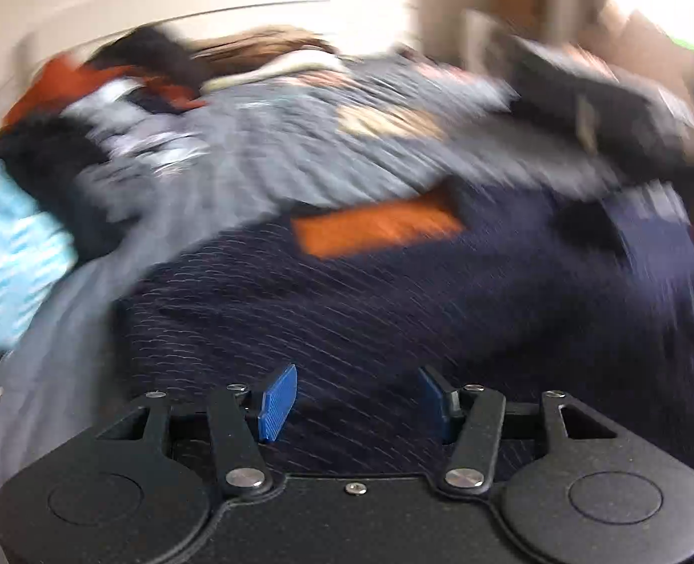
Operator: What distance is the spot at pixel column 202, row 74 from the camera at? Reply in plain English.
Robot: About 93.3 cm.
Operator: The spot at pixel column 524, row 330 and the spot at pixel column 76, row 273: which of them is farther from the lens? Reply in plain English.
Robot: I think the spot at pixel column 76, row 273.
Operator: Measure the straight-line distance from the spot at pixel column 202, row 74 to the spot at pixel column 449, row 312. Reply in plain English.
Robot: About 106.2 cm apart.
Operator: Need the camera-distance difference: the spot at pixel column 404, row 16 minus the spot at pixel column 90, row 371. Reply in plain English.
Robot: That's about 122.3 cm.
Operator: Any idea how far the spot at pixel column 90, row 371 is from the spot at pixel column 524, row 330? Reply in plain English.
Robot: Close to 30.8 cm.
Operator: How far into the scene is the spot at pixel column 187, row 163, counting from the camera? Reply in plain English.
Robot: Depth: 51.7 cm.
